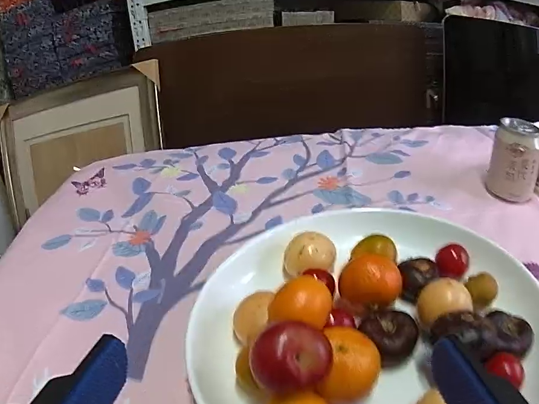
Of the pair the red apple seen at (289, 354) and the red tomato seen at (450, 258), the one farther out is the red tomato.
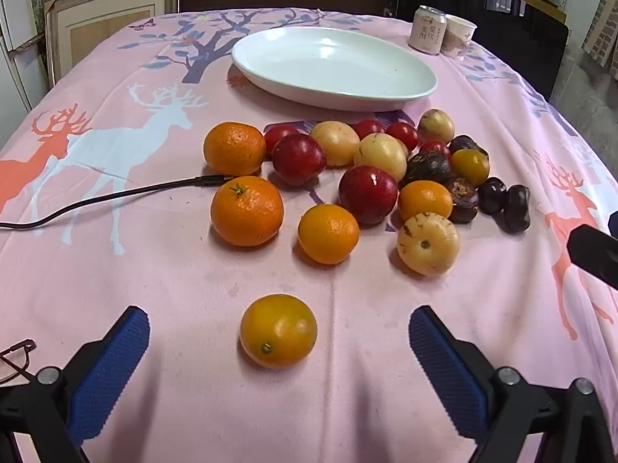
Of the pair the small orange citrus fruit seen at (247, 209) and the paper cup seen at (458, 28), the one farther out is the paper cup.
